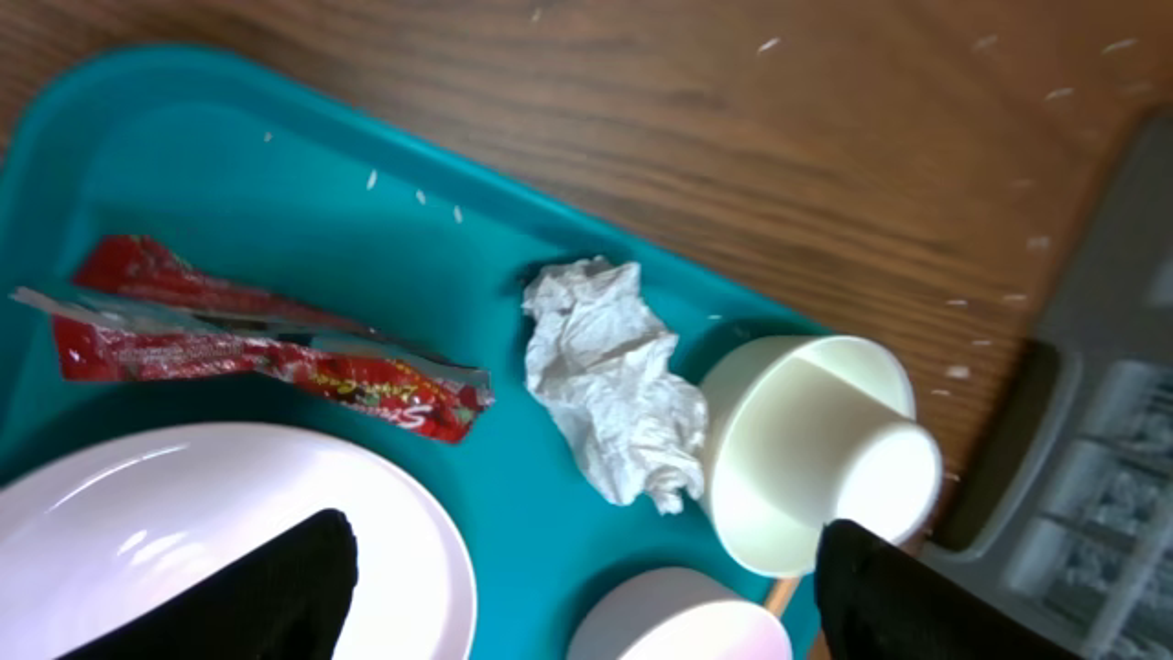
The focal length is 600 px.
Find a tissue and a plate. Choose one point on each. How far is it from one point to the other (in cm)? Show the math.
Tissue: at (629, 413), depth ≈ 24.1 cm
Plate: at (153, 506), depth ≈ 20.7 cm
Gap in the image plane ≈ 17.2 cm
Depth gap = 24.1 - 20.7 = 3.4 cm
Straight-line distance = sqrt(gap in the image plane^2 + depth gap^2) = sqrt(17.2^2 + 3.4^2) = 17.5 cm
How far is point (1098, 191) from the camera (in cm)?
38.5
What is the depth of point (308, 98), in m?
0.189
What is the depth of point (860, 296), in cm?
32.7
